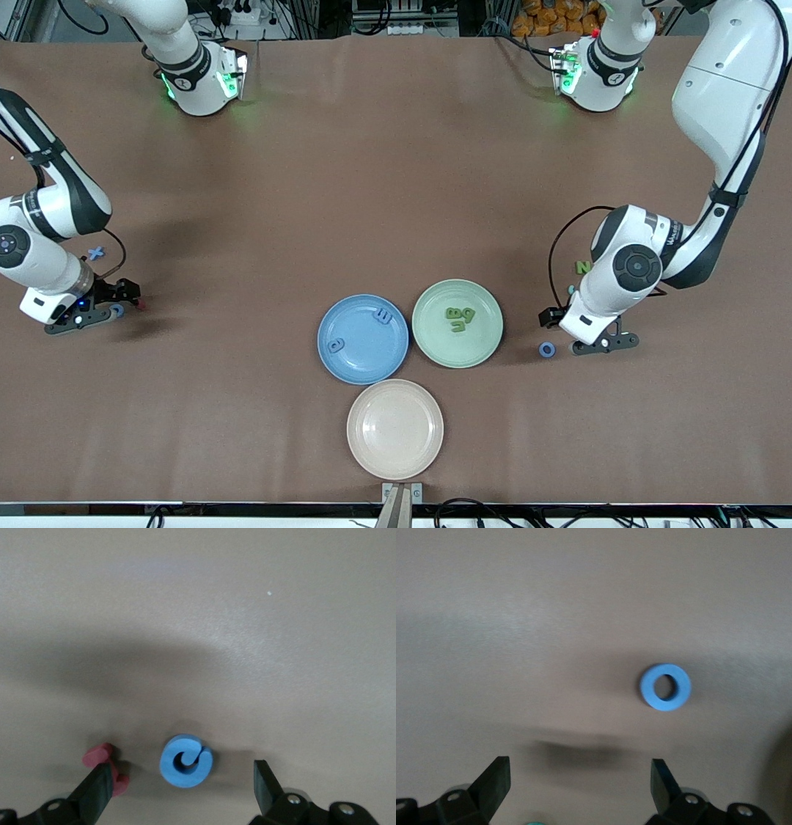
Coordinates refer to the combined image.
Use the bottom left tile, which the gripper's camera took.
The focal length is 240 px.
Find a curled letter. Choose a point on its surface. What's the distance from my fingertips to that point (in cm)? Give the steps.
Where the fingertips would meet: pixel (183, 764), depth ≈ 16.4 cm
Curled letter: pixel (186, 760), depth ≈ 14.4 cm
Ahead = object depth − fingertip depth = 14.4 − 16.4 = -2.0 cm
Right of the fingertips ≈ 0.3 cm
Down from the fingertips ≈ -0.9 cm
Total distance = √(ahead² + right² + down²) = √((-2.0)² + 0.3² + (-0.9)²) = 2.2 cm
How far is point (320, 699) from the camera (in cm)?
15.4
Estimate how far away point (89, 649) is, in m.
0.14
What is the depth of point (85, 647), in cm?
14.0
